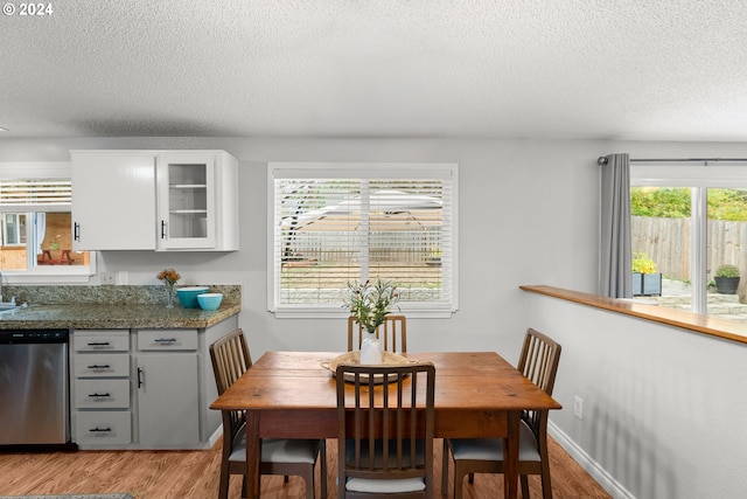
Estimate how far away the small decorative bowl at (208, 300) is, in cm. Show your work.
Edges: (197, 299), (223, 299)
Real size ≈ 20.8 cm
Apparent size = 223 - 197 = 26 px
Focal length ≈ 420 px
Distance from the camera = focal length · real size / apparent size = 420 · 20.8 / 26 = 336.0 cm
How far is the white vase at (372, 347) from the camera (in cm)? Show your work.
Edges: (372, 333), (370, 365)
Real size ≈ 16.4 cm
Apparent size = √((372 - 370)² + (365 - 333)²) = 32 px
Distance from the camera = focal length · real size / apparent size = 420 · 16.4 / 32 = 215.2 cm
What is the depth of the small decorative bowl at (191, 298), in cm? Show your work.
Edges: (175, 291), (208, 291)
Real size ≈ 27.1 cm
Apparent size = 208 - 175 = 33 px
Distance from the camera = focal length · real size / apparent size = 420 · 27.1 / 33 = 344.9 cm
